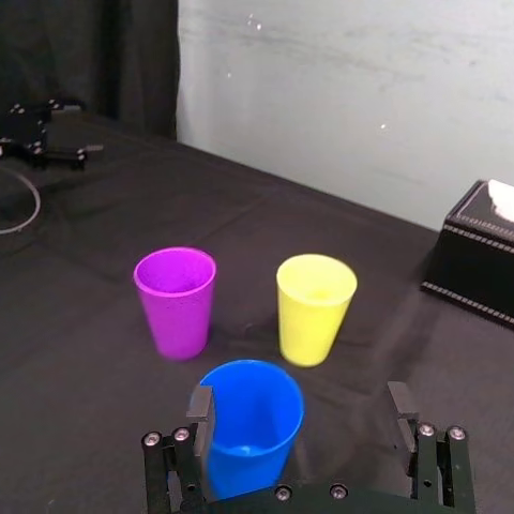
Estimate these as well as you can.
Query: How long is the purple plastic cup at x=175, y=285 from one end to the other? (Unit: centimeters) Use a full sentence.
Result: The actual length of the purple plastic cup at x=175, y=285 is close to 9.4 cm.
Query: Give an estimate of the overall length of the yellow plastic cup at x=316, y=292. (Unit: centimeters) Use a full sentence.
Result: The longest side of the yellow plastic cup at x=316, y=292 is approximately 9.5 cm.
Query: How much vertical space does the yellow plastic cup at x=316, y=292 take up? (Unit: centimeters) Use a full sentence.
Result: The yellow plastic cup at x=316, y=292 rises 8.3 cm from the tabletop.
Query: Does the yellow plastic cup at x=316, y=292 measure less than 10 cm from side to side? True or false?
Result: True.
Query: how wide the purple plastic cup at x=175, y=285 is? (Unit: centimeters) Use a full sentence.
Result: The purple plastic cup at x=175, y=285 is approximately 5.4 cm in width.
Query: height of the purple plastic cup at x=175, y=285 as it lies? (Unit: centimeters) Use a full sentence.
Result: As it sits, the purple plastic cup at x=175, y=285 is 8.2 cm tall.
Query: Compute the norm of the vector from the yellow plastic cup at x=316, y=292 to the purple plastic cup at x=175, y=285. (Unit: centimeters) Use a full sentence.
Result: The Euclidean distance from the yellow plastic cup at x=316, y=292 to the purple plastic cup at x=175, y=285 measures 12.6 cm.
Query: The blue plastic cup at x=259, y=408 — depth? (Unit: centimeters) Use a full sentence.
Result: The picture puts the blue plastic cup at x=259, y=408 at a depth of 28.6 cm.
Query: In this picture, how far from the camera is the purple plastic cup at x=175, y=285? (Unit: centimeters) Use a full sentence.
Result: The camera is separated from the purple plastic cup at x=175, y=285 by 37.5 cm.
